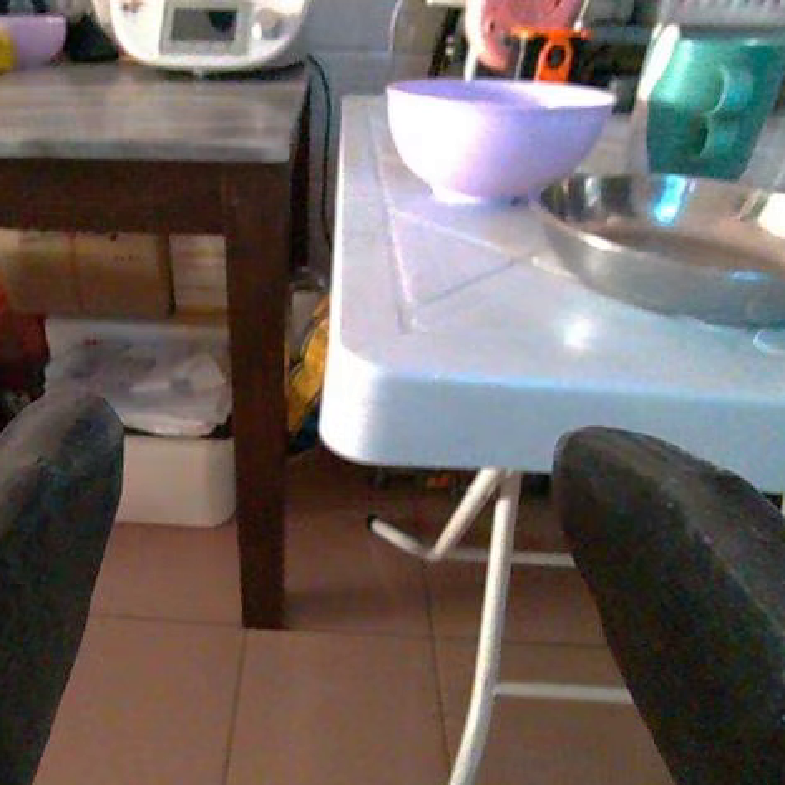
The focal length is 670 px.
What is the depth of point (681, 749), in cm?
7.1
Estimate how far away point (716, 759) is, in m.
0.07
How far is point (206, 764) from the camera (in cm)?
83.2
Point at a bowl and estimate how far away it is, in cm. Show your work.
Pixel: (485, 140)
Edge pixels: (394, 141), (596, 141)
Size in the image = 596 - 394 = 202 px
Actual size ≈ 12.0 cm
Distance = focal length * actual size / size in the image = 670 * 12.0 / 202 = 39.8 cm
